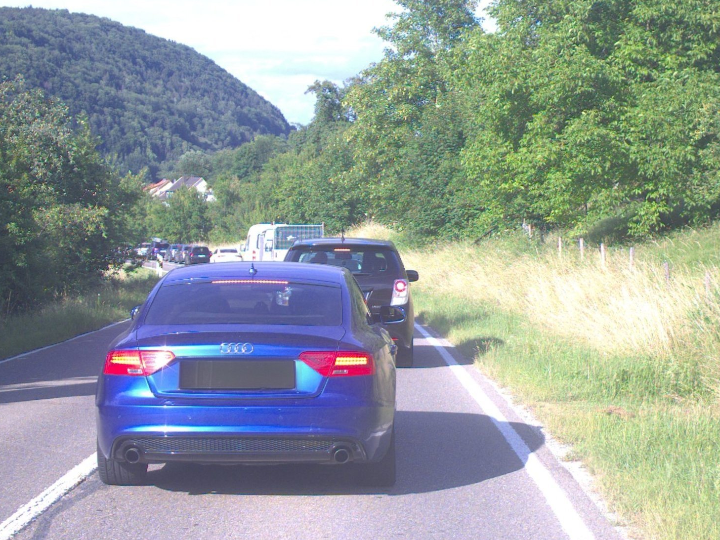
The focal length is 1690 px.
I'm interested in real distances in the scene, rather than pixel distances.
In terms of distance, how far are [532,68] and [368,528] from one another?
37651 mm

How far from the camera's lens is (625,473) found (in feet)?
36.4

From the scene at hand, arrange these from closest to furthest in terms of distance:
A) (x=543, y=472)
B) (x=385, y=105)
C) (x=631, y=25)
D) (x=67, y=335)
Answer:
(x=543, y=472)
(x=67, y=335)
(x=631, y=25)
(x=385, y=105)

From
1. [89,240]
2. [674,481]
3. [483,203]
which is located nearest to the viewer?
[674,481]

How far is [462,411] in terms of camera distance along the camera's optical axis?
15560 mm

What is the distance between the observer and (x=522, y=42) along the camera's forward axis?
47.2m

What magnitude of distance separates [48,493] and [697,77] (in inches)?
1498

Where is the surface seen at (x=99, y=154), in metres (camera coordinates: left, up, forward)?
(7.24, 3.19, 47.23)

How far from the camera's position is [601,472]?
11368 millimetres

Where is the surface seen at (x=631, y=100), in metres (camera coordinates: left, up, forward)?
(-7.23, 4.50, 44.95)

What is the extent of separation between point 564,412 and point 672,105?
30.5m

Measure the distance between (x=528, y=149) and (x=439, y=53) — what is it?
32497 mm

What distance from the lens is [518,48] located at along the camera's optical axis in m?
46.2

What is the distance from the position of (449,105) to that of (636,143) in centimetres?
2863

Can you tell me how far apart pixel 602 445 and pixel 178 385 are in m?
4.35

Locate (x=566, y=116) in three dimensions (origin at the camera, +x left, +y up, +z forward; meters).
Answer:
(-5.83, 4.30, 47.74)

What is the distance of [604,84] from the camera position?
144 ft

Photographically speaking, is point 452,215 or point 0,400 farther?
point 452,215

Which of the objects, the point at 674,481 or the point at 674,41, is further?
the point at 674,41

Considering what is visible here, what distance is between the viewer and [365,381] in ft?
31.6

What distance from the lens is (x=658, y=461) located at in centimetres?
1115

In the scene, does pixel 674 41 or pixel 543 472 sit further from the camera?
pixel 674 41

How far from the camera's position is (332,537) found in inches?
349
